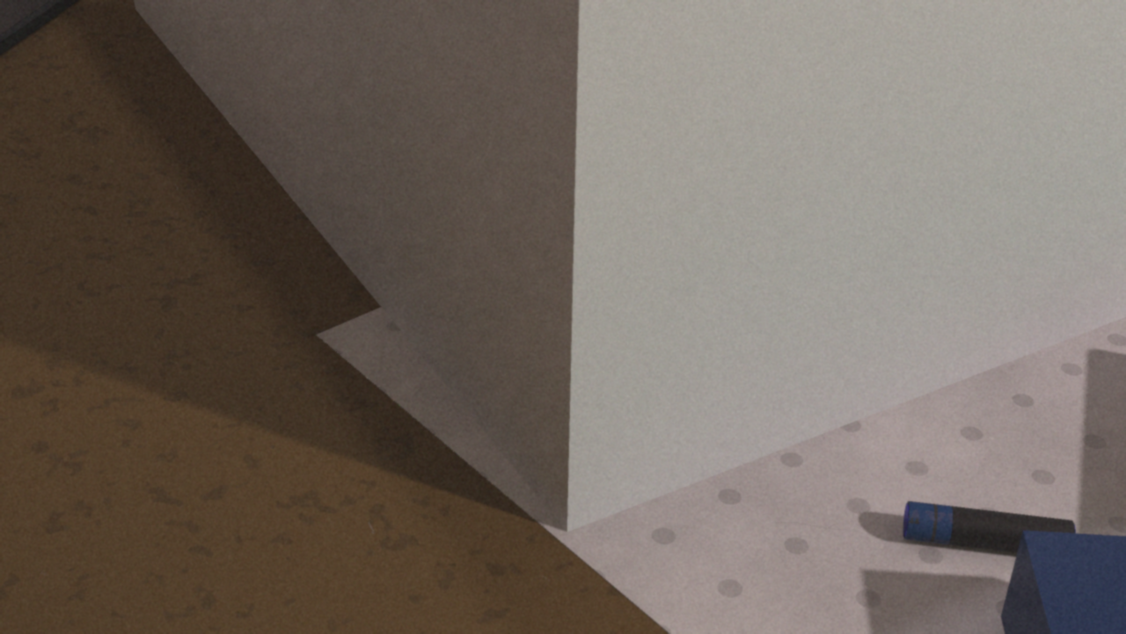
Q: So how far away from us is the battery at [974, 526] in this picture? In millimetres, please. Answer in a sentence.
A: Relative to the camera, the battery at [974, 526] sits at a depth of 400 mm.
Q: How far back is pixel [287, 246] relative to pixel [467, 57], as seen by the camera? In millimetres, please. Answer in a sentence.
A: The camera's distance to pixel [287, 246] is greater than its distance to pixel [467, 57] by 146 mm.
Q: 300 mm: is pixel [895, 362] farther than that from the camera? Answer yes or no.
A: yes
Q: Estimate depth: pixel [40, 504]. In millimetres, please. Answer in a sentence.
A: Pixel [40, 504] appears at a camera distance of 416 mm.
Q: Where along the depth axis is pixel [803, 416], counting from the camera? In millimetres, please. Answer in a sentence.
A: Seen from the camera, pixel [803, 416] lies at a depth of 437 mm.
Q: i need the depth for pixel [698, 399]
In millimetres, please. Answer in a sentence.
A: In camera coordinates, pixel [698, 399] has a depth of 409 mm.
